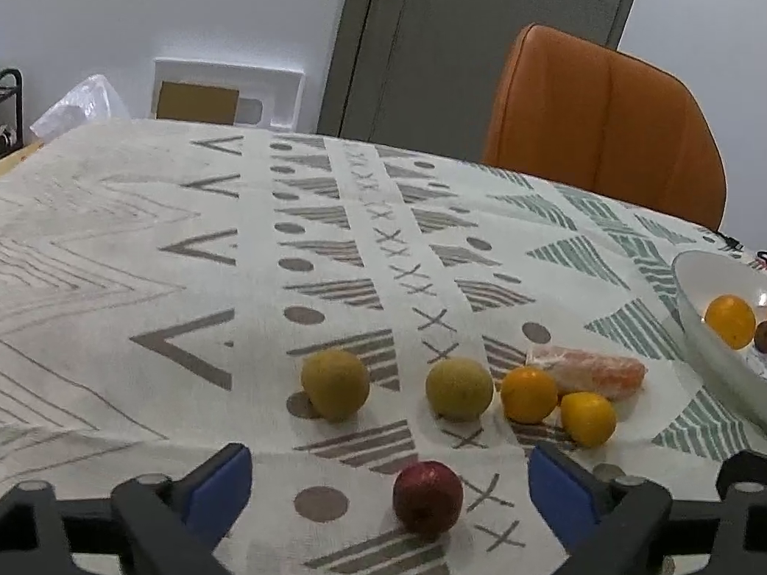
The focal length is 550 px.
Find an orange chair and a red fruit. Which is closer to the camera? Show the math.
Orange chair: pixel (604, 125), depth ≈ 78.1 cm
Red fruit: pixel (428, 497), depth ≈ 17.3 cm
Depths: 17.3 < 78.1
Answer: red fruit
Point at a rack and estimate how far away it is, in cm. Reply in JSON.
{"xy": [7, 90], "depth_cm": 125.8}
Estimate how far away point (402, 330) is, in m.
0.254
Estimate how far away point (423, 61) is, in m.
1.532
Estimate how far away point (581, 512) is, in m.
0.112
